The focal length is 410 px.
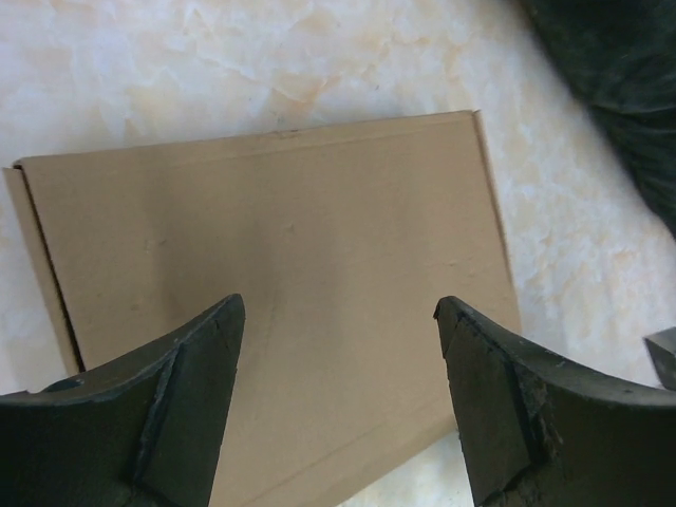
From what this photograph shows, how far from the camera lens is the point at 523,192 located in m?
0.397

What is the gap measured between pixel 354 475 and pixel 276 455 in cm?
4.9

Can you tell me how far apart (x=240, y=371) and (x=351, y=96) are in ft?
0.687

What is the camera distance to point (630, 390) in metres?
0.069

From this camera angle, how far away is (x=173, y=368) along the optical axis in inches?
3.52

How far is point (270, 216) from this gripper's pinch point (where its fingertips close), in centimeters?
7.4

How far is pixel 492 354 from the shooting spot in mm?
98

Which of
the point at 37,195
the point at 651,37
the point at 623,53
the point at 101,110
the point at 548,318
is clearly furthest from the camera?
the point at 548,318

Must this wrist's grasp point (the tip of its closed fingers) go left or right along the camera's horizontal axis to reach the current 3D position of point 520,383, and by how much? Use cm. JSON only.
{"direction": "right", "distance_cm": 3.5}

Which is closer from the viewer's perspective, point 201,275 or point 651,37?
point 201,275

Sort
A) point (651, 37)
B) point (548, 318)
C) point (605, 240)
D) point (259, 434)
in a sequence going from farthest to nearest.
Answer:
point (605, 240), point (548, 318), point (651, 37), point (259, 434)

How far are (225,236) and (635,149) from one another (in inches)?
17.64

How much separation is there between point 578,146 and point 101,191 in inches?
18.28

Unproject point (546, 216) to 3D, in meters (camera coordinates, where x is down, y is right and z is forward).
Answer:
(-0.039, 0.205, 0.415)

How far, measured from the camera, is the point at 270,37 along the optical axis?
27.1 cm

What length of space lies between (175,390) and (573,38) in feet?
1.370

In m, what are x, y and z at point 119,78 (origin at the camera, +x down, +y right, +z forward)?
(-0.097, -0.123, 0.225)

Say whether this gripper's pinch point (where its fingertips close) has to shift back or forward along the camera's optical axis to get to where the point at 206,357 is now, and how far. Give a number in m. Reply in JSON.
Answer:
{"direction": "back", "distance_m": 0.039}

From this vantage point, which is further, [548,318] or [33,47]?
[548,318]

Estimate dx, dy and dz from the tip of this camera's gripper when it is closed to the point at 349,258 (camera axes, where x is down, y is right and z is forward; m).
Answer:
(-0.017, 0.002, 0.074)

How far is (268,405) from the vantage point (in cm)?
19.6

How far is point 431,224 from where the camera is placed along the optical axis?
0.832 ft

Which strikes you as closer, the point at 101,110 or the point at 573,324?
the point at 101,110

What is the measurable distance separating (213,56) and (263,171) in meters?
0.104

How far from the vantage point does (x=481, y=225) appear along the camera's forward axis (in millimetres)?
276

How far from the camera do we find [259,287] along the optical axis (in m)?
0.197

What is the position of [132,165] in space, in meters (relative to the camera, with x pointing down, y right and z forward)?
(-0.037, -0.088, 0.171)
